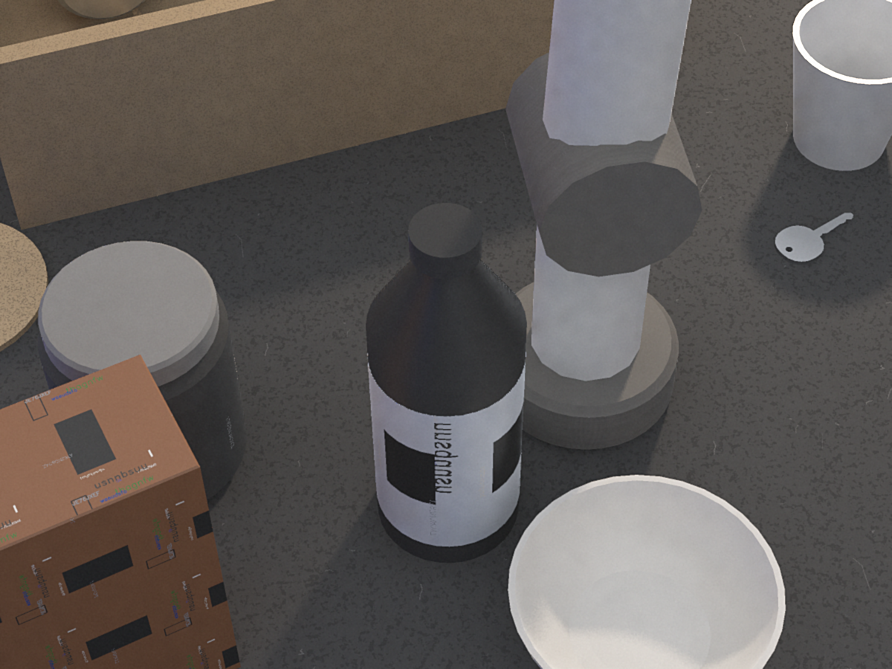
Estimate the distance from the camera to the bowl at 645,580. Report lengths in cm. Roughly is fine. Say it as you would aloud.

eighty-three centimetres

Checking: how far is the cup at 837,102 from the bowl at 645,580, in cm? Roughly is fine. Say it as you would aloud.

thirty centimetres

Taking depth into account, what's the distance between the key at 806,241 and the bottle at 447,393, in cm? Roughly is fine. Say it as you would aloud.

thirty-one centimetres

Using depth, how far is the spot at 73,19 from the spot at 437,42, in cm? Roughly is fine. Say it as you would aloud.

twenty-five centimetres

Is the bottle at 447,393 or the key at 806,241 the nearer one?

the bottle

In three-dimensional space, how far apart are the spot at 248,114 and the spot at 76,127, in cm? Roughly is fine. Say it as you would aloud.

ten centimetres

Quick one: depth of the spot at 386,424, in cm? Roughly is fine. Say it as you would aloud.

seventy-seven centimetres

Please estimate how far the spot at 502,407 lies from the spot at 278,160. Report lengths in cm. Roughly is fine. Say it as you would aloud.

thirty-one centimetres

